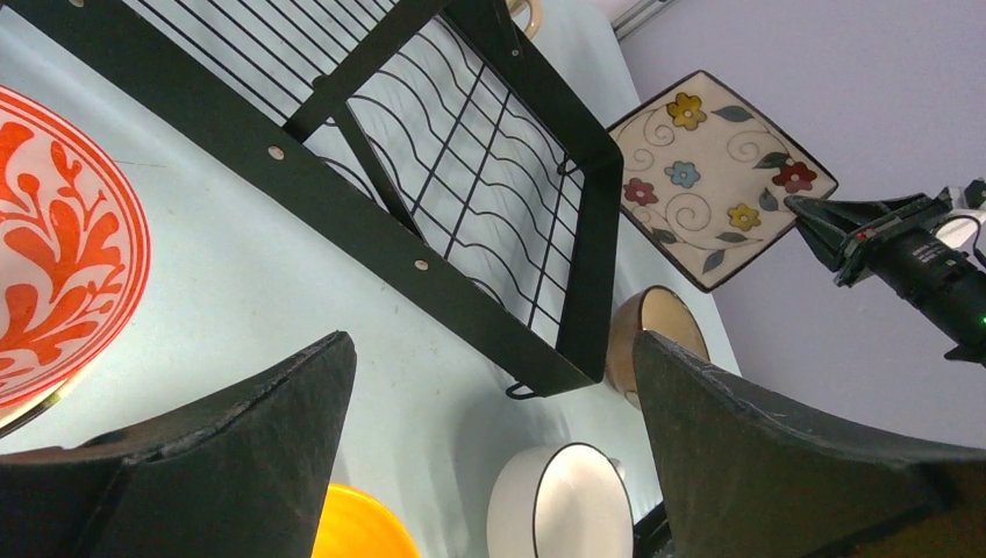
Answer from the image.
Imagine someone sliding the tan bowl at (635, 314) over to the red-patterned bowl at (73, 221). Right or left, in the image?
Left.
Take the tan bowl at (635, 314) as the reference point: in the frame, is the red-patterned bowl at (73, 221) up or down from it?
Up.
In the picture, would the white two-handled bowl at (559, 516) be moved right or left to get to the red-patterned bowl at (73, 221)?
Left.
